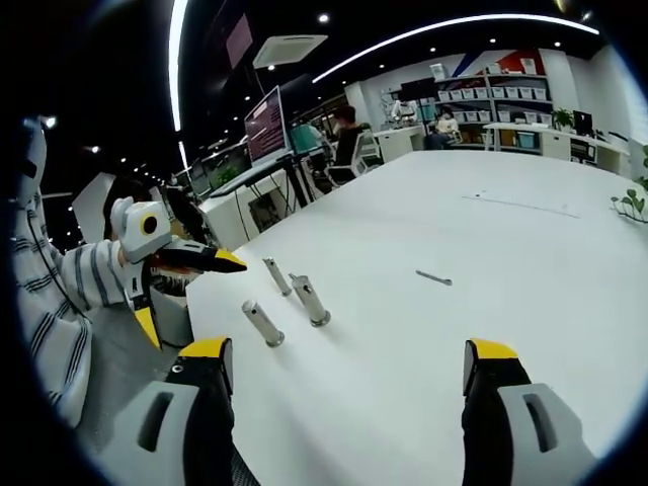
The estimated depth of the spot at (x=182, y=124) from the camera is 3.00 m.
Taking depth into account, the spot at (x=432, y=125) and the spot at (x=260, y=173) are 4.00 m apart.
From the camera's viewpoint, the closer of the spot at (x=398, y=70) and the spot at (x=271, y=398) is the spot at (x=271, y=398).
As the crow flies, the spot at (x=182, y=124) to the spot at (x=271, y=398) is 5.01 m.
